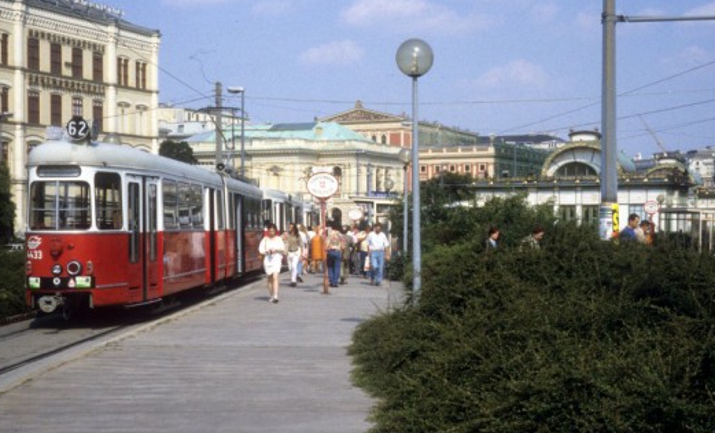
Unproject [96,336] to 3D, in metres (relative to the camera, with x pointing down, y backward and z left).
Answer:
(1.98, -18.36, 4.31)

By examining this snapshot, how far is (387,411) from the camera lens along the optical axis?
9073 mm

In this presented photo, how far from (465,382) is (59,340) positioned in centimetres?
1166

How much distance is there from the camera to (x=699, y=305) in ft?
24.4

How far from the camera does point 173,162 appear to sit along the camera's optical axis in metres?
22.7

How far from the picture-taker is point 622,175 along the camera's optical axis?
50842 mm

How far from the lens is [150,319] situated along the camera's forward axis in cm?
2128

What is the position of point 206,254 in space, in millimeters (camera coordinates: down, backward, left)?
(881, -25459, 3461)

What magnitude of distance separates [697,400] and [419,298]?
6262 mm

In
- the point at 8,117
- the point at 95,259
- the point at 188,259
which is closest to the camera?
the point at 95,259

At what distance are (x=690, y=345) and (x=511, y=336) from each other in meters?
2.09

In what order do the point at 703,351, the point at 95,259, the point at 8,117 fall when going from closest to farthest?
the point at 703,351
the point at 95,259
the point at 8,117

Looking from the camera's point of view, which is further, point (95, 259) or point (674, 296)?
point (95, 259)

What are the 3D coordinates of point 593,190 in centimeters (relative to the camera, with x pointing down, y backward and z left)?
(-113, -4805, -1021)

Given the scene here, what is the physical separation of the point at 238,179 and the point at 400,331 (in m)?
21.8

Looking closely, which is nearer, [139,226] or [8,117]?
[139,226]

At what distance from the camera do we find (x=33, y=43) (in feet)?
250

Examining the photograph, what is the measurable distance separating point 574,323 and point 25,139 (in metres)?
72.2

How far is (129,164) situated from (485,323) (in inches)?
468

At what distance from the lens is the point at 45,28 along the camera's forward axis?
76.9m

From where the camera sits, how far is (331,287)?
1223 inches

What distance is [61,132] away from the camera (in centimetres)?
1992
